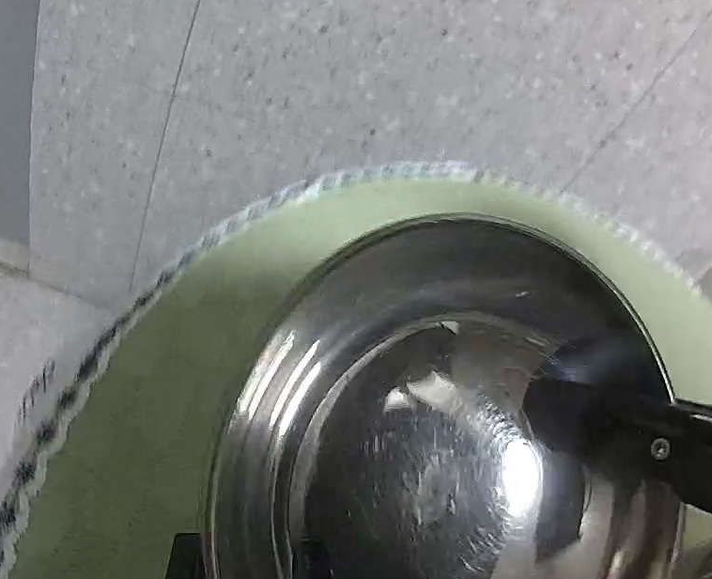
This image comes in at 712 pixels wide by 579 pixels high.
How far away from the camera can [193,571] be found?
0.103 meters

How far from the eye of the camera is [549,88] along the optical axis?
2.542 feet

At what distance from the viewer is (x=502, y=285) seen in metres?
0.179

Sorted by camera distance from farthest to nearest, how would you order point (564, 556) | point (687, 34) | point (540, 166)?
point (540, 166) > point (687, 34) > point (564, 556)

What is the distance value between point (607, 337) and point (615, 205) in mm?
801

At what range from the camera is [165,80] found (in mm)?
838

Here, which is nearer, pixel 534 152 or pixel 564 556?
pixel 564 556

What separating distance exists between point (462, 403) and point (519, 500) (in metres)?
0.036

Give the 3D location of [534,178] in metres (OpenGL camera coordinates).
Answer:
(0.282, 0.180, -0.888)

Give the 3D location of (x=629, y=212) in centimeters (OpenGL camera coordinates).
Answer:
(45.2, 14.2, -89.5)

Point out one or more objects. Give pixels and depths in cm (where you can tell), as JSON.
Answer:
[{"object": "round green mat", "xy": [143, 484]}, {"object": "shiny steel bowl", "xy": [443, 493], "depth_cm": 16.3}]

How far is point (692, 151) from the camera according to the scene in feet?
2.582

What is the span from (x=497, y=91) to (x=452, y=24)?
117 millimetres

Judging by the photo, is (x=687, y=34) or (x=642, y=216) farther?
(x=642, y=216)

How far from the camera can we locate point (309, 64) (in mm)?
804

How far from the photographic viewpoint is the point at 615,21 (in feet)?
2.229

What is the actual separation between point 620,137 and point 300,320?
2.661ft

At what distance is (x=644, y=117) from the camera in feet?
2.525
